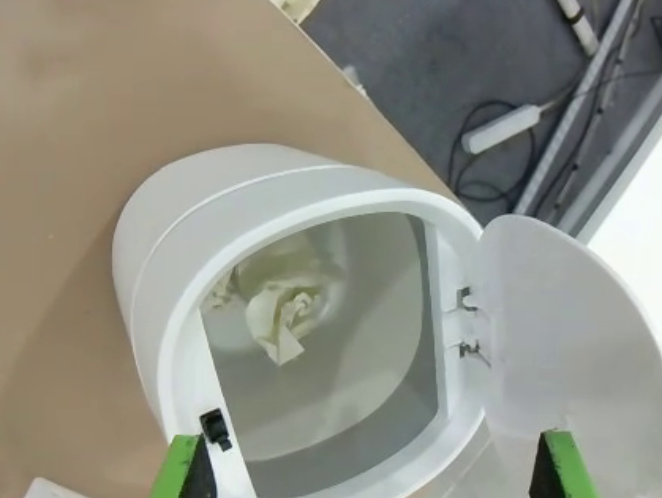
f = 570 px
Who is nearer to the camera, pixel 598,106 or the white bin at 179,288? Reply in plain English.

Should be the white bin at 179,288.

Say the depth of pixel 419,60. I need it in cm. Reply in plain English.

Looks like 134 cm.

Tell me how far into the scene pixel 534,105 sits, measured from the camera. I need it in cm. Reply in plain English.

Maybe 153 cm.

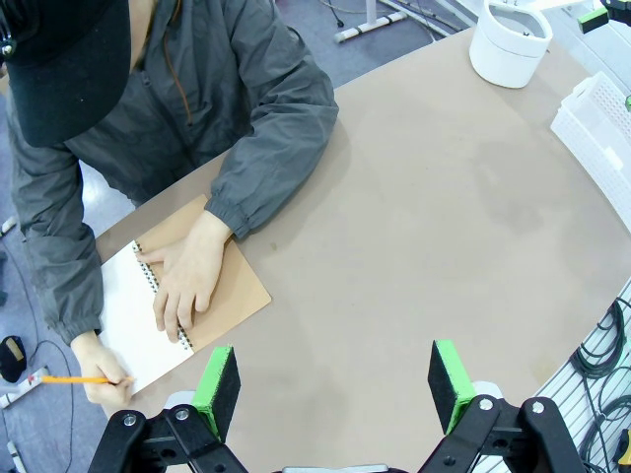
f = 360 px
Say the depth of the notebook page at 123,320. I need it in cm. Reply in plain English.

Looks like 49 cm.

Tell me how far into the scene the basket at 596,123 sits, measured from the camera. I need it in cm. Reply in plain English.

Maybe 55 cm.

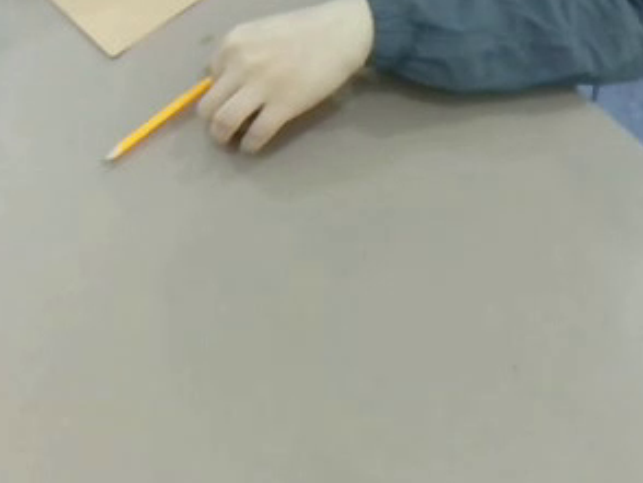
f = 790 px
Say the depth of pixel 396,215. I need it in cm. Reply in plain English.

Looks like 55 cm.

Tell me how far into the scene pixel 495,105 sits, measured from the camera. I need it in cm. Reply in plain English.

Maybe 59 cm.

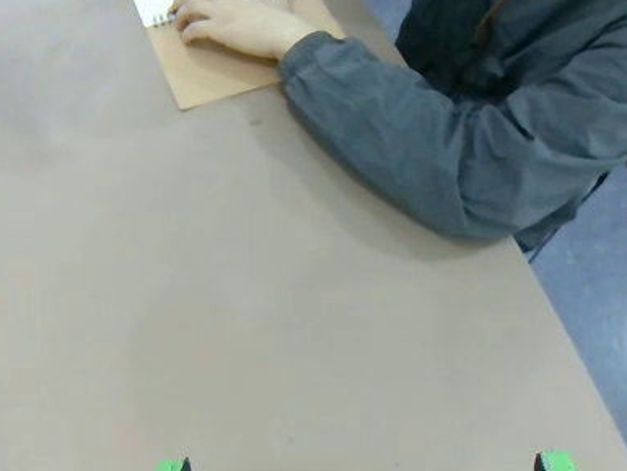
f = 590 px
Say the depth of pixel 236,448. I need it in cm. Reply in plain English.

Looks like 44 cm.

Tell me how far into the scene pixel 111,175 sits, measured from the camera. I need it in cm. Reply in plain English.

Maybe 55 cm.

